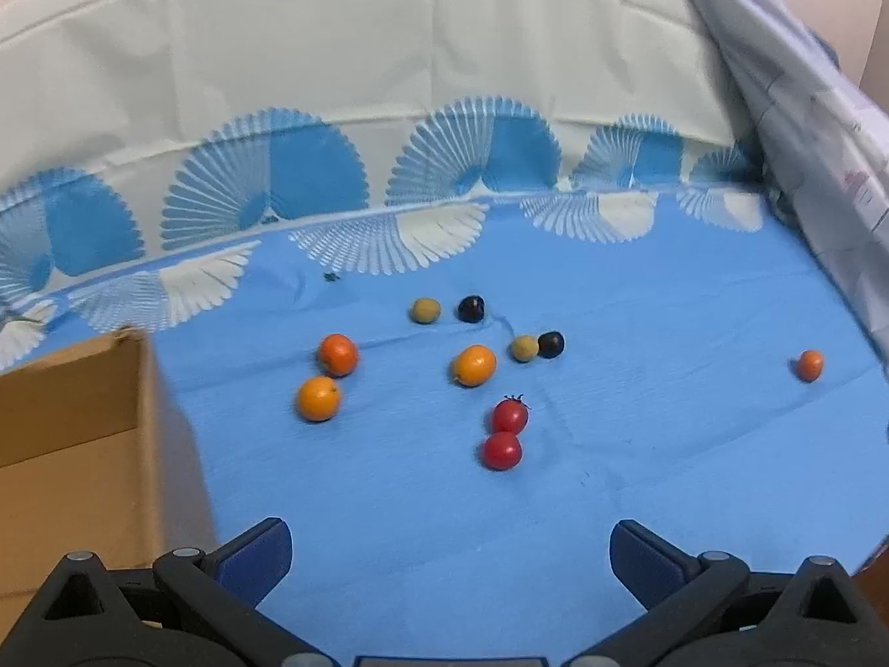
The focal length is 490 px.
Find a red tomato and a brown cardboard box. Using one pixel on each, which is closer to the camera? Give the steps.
Red tomato: at (501, 451), depth ≈ 39.5 cm
Brown cardboard box: at (73, 451), depth ≈ 33.8 cm
Comparison: 33.8 < 39.5
Answer: brown cardboard box
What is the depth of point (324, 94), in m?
0.492
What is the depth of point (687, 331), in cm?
52.8
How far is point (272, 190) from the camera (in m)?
0.541
